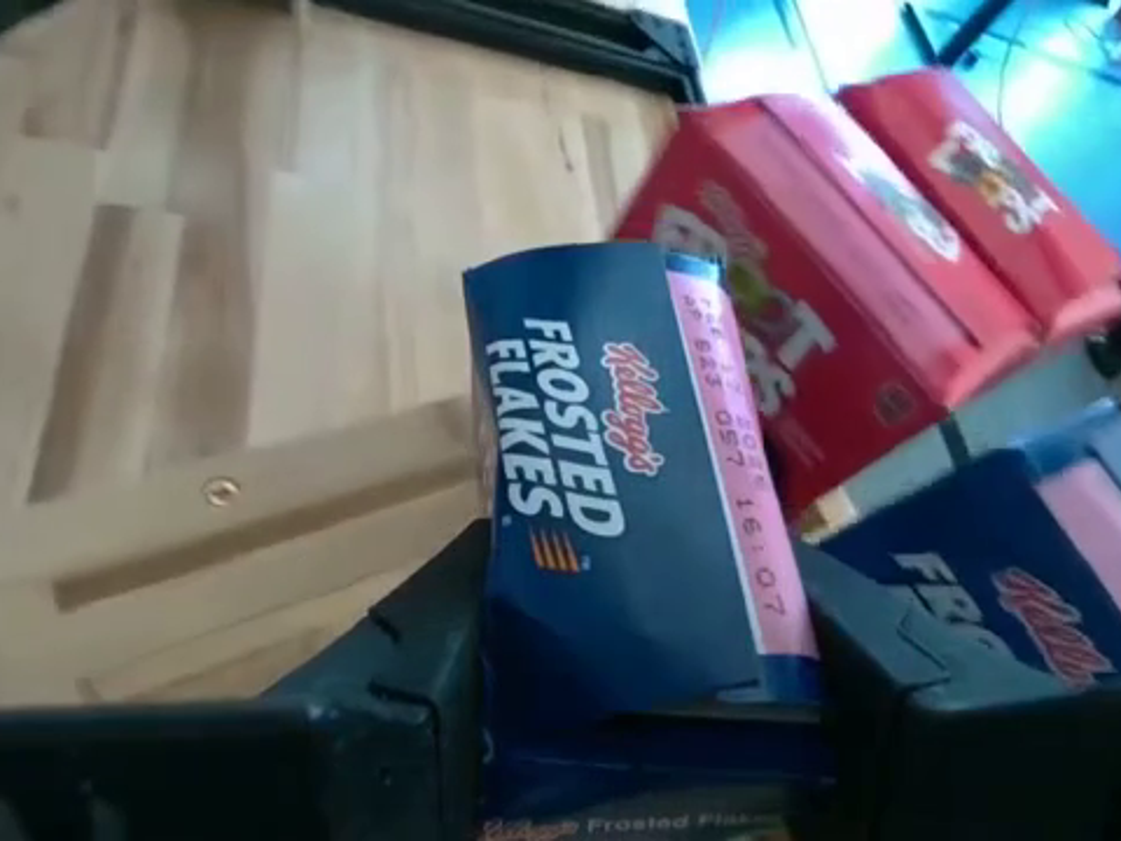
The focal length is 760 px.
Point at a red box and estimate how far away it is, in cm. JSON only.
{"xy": [883, 325], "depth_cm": 13.1}
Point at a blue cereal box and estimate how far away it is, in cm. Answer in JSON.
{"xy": [650, 664], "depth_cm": 7.6}
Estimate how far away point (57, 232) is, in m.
0.395
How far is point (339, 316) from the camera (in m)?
0.436
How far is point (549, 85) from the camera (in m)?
0.611
